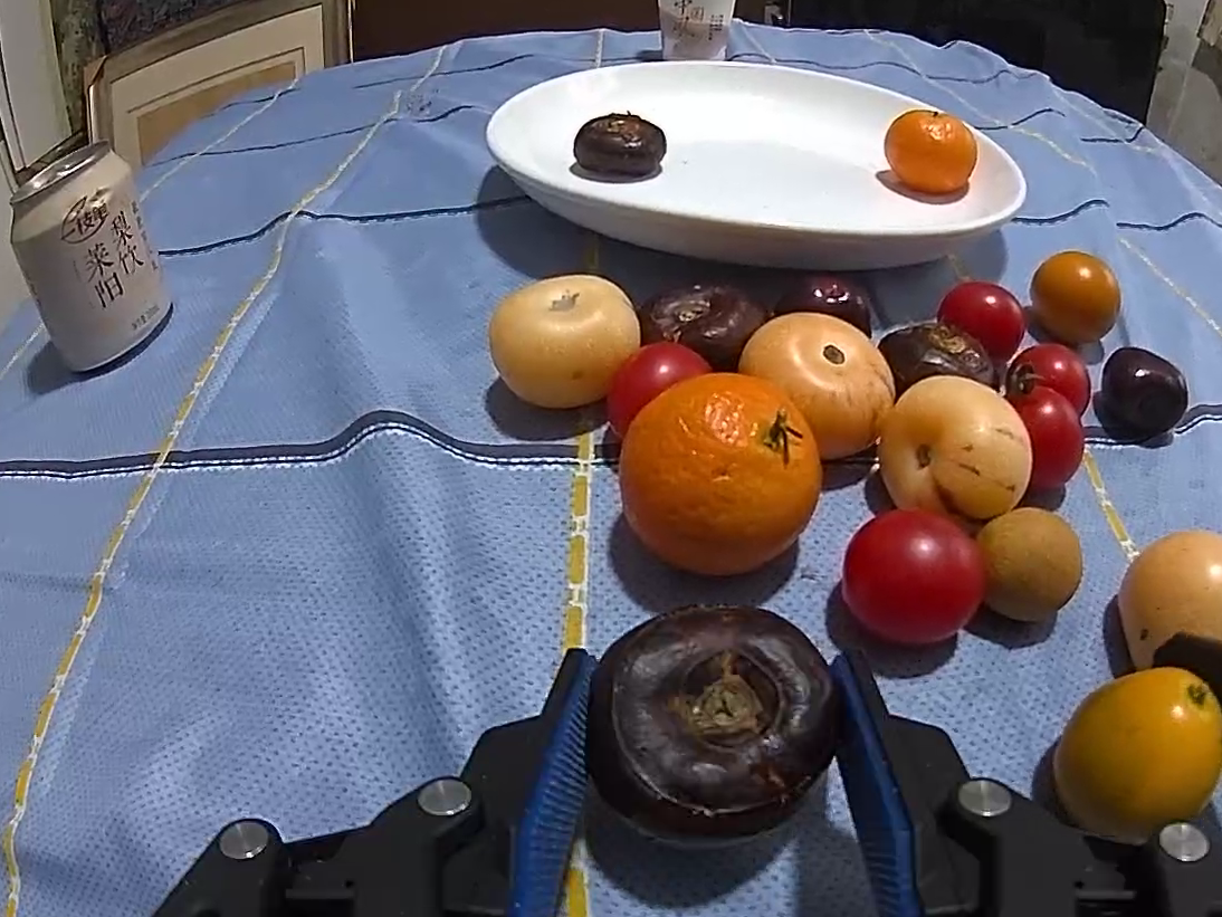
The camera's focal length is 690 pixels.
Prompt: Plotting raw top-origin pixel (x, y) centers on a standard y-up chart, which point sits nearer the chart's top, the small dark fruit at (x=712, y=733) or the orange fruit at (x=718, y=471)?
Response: the small dark fruit

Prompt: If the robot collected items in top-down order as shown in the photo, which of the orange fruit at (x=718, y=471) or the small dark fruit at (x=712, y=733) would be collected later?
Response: the small dark fruit

